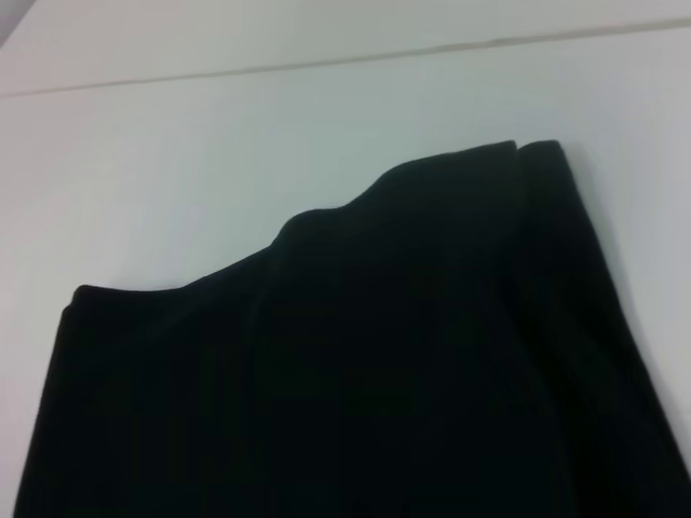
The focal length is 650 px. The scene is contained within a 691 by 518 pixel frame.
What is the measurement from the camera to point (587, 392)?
22.1 cm

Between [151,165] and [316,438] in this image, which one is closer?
[316,438]

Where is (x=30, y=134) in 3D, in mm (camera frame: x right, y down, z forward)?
(-271, -107, 559)

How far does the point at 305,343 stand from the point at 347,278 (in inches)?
1.29

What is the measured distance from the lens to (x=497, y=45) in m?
0.341

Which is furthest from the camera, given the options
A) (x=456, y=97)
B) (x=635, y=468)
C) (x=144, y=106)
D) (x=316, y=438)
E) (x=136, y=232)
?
(x=144, y=106)

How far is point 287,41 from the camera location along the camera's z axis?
17.36 inches

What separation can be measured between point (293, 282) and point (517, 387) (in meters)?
0.110

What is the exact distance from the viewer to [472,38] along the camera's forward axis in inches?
13.90

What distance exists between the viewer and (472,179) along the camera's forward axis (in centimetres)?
28.1

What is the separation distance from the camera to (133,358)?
300 mm

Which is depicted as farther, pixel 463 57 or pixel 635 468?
pixel 463 57

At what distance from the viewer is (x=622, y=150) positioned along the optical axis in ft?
0.892

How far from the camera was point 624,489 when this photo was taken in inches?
7.99

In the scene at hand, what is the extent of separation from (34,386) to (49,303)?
0.058m

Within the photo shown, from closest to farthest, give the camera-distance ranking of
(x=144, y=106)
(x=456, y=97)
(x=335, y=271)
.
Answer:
1. (x=335, y=271)
2. (x=456, y=97)
3. (x=144, y=106)

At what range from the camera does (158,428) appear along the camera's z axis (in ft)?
0.906

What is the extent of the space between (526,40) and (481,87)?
34 mm

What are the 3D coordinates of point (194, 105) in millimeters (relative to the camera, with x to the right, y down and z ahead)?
(-108, -108, 454)

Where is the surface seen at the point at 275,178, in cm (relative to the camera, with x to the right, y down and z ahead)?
(-4.3, -4.7, 36.9)

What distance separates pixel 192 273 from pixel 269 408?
123 mm

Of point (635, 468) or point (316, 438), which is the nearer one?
point (635, 468)

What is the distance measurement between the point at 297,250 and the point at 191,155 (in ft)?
0.522
